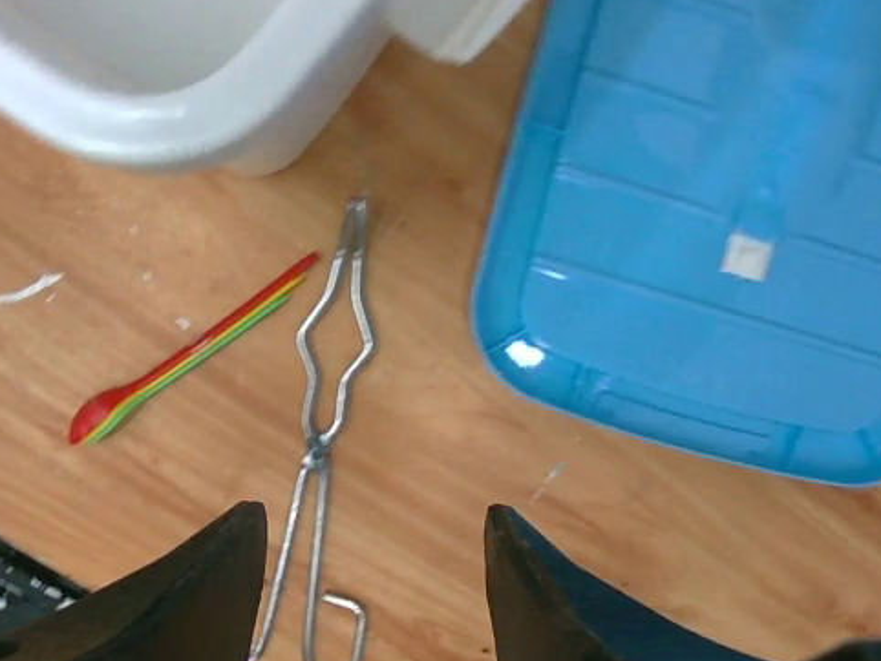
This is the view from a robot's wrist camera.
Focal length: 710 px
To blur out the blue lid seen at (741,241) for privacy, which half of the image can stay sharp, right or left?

left

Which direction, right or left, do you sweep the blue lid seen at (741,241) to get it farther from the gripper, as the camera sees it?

right

